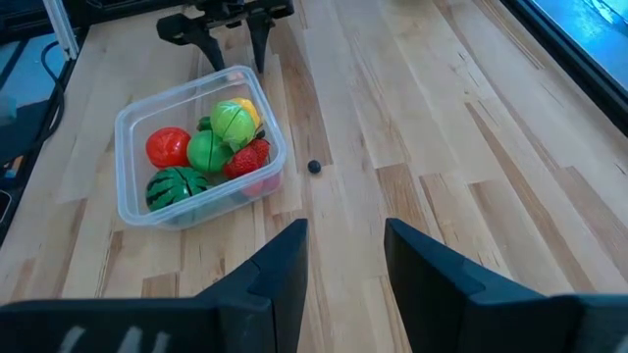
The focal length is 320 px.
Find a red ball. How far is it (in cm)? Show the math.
Position in the image: (167, 143)
Opposite edges: (145, 148), (186, 148)
Span in pixels = 186 − 145 = 41 px
Real span ≈ 4.8 cm
Distance = focal length × real span / span in pixels = 320 × 4.8 / 41 = 37.5 cm
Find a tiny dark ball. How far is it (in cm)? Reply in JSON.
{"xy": [312, 166], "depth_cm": 37.9}
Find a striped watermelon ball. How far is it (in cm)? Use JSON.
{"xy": [178, 181], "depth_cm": 32.0}
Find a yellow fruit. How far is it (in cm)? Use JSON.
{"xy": [247, 104], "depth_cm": 36.9}
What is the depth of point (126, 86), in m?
0.519
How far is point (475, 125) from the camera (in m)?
0.393
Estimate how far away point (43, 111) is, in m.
0.503
